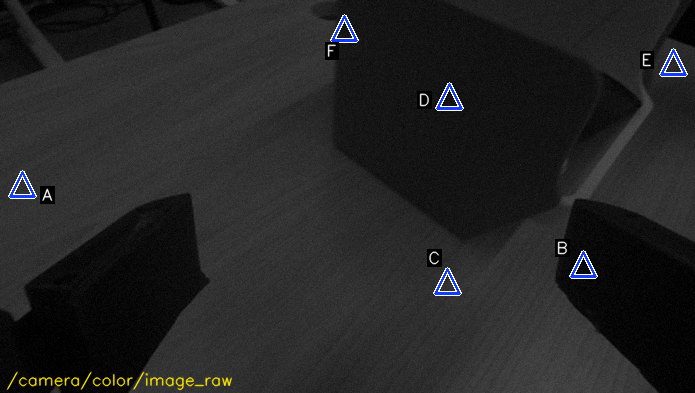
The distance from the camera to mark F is 20.4 centimetres.
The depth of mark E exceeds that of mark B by 31.3 centimetres.
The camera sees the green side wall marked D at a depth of 18.3 centimetres.
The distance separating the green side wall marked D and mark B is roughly 12.6 centimetres.
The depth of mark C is 21.5 centimetres.
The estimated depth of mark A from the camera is 24.4 centimetres.
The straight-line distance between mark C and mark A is 28.4 centimetres.
